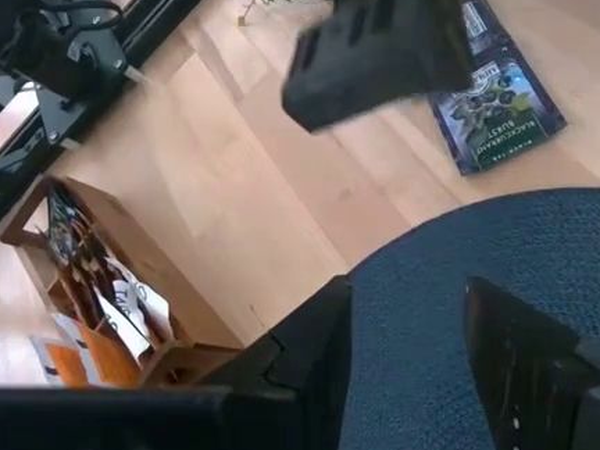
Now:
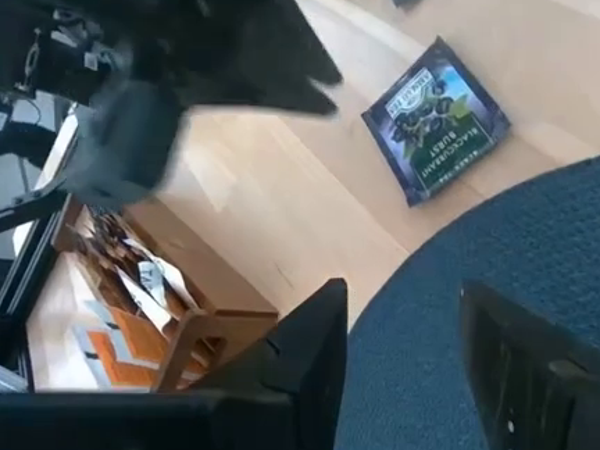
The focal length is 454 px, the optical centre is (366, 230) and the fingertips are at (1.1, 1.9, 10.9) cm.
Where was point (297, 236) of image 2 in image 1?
[277, 281]
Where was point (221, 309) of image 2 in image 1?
[198, 342]
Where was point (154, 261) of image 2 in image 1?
[130, 282]
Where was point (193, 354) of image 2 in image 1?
[160, 385]
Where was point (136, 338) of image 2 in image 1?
[105, 360]
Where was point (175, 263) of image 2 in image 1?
[151, 286]
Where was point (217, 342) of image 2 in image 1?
[182, 373]
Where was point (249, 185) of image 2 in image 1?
[231, 220]
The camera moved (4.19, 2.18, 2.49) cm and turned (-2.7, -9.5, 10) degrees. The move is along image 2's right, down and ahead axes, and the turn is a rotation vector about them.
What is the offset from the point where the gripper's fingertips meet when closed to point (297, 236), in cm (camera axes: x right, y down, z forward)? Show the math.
Same point in image 1: (277, 281)
Lens distortion: small
Without the rotation = (277, 281) rotated by (2.7, 9.5, -10) degrees = (361, 267)
Parallax in x = 361 - 297 = 64 px
Pixels from centre = 361 - 366 = -5 px
Depth = (focal length * move right - pixels from centre * move ahead) / parallax = (454 * 4.19 - (-5) * 2.49) / 64 = (1902.26 - (-12.45)) / 64 = 1914.71 / 64 = 29.9 cm
Right of the camera = (x - centre x) * depth / focal length = (297 - 366) * 29.9 / 454 = -4.5 cm
Down from the camera = (y - centre y) * depth / focal length = (236 - 230) * 29.9 / 454 = 0.4 cm
From the fingertips = (right, down, depth) - fingertips = (-4.5, 0.4, 29.9) - (1.1, 1.9, 10.9) = (-5.6, -1.5, 19.0) cm
Between the fingers? no
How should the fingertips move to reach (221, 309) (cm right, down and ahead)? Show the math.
Same point in image 1: (198, 342)
Lens distortion: small
Without the rotation = (198, 342) rotated by (2.7, 9.5, -10) degrees = (299, 335)
Parallax in x = 299 - 221 = 78 px
Pixels from centre = 299 - 366 = -67 px
Depth = (focal length * move right - pixels from centre * move ahead) / parallax = (454 * 4.19 - (-67) * 2.49) / 78 = (1902.26 - (-166.83)) / 78 = 2069.09 / 78 = 26.5 cm
Right of the camera = (x - centre x) * depth / focal length = (221 - 366) * 26.5 / 454 = -8.5 cm
Down from the camera = (y - centre y) * depth / focal length = (309 - 230) * 26.5 / 454 = 4.6 cm
From the fingertips = (right, down, depth) - fingertips = (-8.5, 4.6, 26.5) - (1.1, 1.9, 10.9) = (-9.6, 2.7, 15.6) cm
Between the fingers? no
